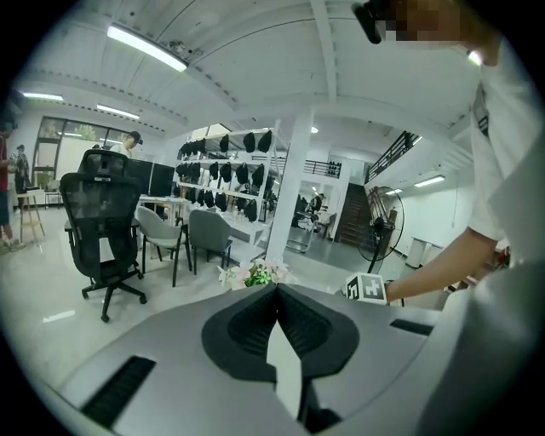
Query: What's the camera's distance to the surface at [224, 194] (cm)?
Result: 162.5 centimetres
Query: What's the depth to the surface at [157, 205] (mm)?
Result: 1544 millimetres
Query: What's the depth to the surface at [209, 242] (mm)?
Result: 1183 millimetres
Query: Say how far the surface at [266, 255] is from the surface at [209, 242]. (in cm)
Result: 107.6 centimetres
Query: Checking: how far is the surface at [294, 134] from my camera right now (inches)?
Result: 68.8 inches
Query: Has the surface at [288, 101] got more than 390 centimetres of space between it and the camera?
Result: no
